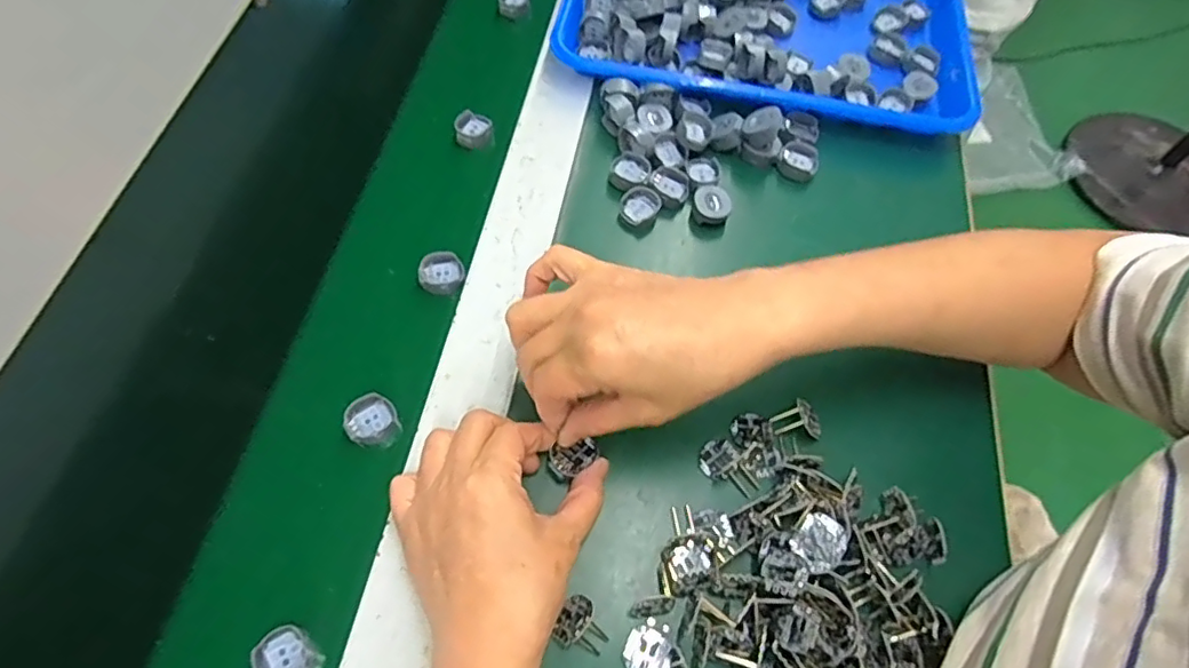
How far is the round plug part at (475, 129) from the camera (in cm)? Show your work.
Endpoints: (471, 110), (471, 150)
Physical size: about 3.0 cm
Size in pixels = 150 - 110 = 40 px
Focal length: about 650 px
Distance = focal length * physical size / size in pixels = 650 * 3.0 / 40 = 48.8 cm
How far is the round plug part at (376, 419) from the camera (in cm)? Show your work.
Endpoints: (342, 423), (401, 424)
Physical size: about 3.5 cm
Size in pixels = sqrt((401 - 342)^2 + (424 - 423)^2) = 59 px
Distance = focal length * physical size / size in pixels = 650 * 3.5 / 59 = 38.6 cm
